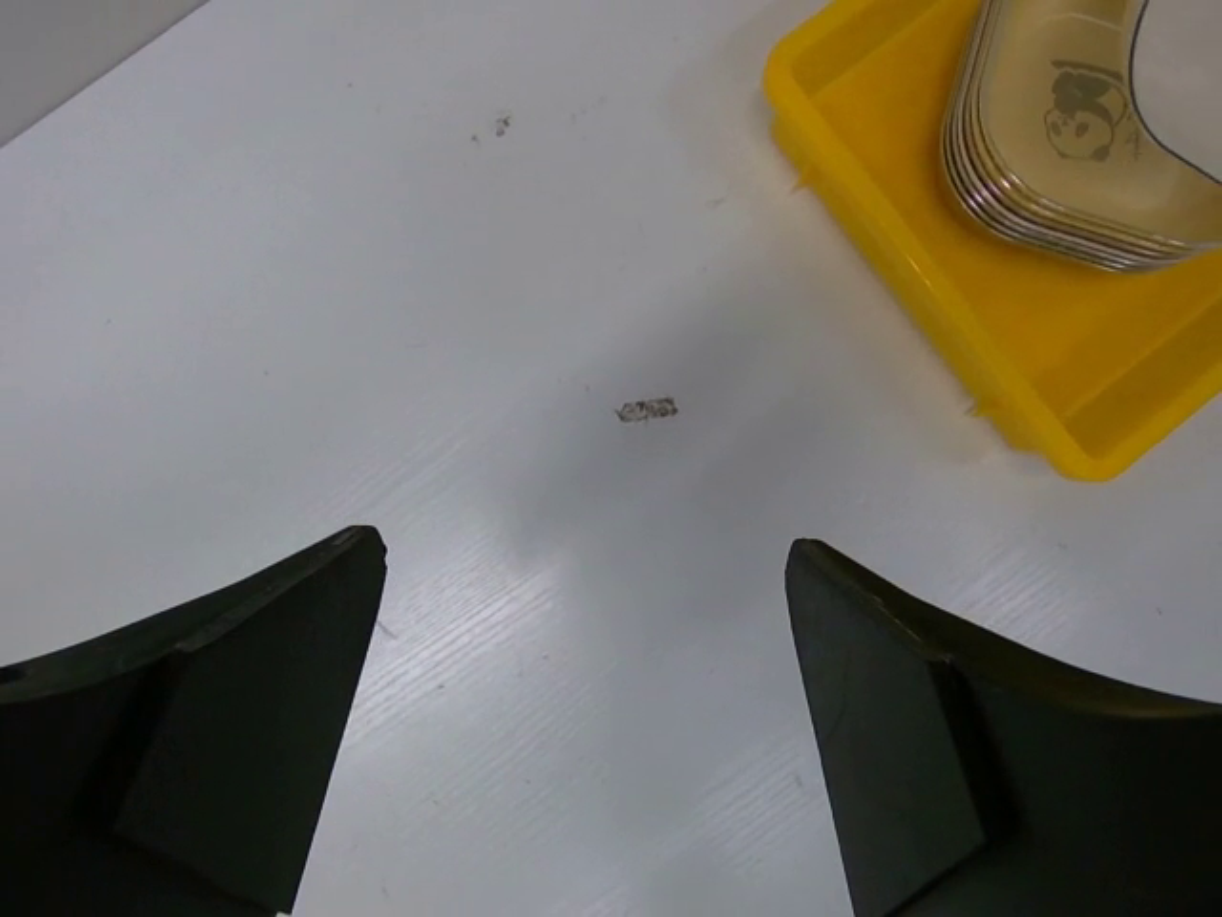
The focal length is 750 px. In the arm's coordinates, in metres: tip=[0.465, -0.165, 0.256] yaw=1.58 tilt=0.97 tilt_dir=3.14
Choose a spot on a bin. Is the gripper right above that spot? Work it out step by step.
Bin: pixel (888, 239)
Where the gripper would land: (591, 537)
Error right in the image: about 0.131 m
Error up in the image: about 0.135 m
Image right, in the arm's axes = (cos(yaw), sin(yaw)) = (cos(1.58), sin(1.58)) = (-0.009, 1.000)
Image up, in the arm's axes = (-sin(yaw), cos(yaw)) = (-1.000, -0.009)
Move = error right * image right + error up * image up = 0.131 * (-0.009, 1.000) + 0.135 * (-1.000, -0.009) = (-0.136, 0.130) m
New position = tip + move = (0.465, -0.165) + (-0.136, 0.130) = (0.329, -0.035) m
Length of the move = sqrt((-0.136)^2 + 0.130^2) = 0.188 m
Lined up (within 0.02 m)? 0.188 >= 0.02, so no
